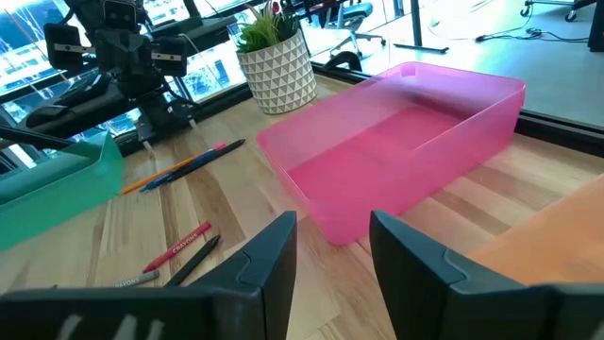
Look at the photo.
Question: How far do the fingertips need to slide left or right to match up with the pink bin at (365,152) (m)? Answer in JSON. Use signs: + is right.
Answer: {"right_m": 0.066}

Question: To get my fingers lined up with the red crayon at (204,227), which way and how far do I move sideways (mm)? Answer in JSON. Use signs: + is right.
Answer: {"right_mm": -140}

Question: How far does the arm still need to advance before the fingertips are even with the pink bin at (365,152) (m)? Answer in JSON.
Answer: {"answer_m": 0.301}

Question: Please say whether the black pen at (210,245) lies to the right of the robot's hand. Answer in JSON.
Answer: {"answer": false}

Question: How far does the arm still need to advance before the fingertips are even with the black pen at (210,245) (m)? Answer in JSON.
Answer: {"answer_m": 0.197}

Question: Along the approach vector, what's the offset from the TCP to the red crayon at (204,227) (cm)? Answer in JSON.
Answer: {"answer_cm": 23.4}

